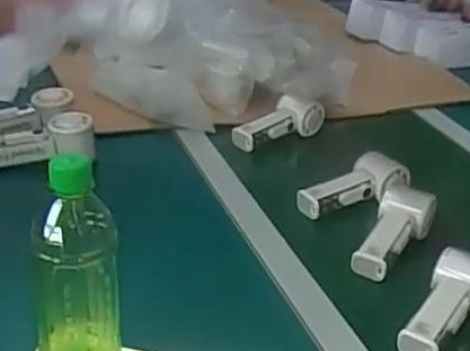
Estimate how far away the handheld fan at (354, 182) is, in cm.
91.0
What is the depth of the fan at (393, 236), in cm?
82.2
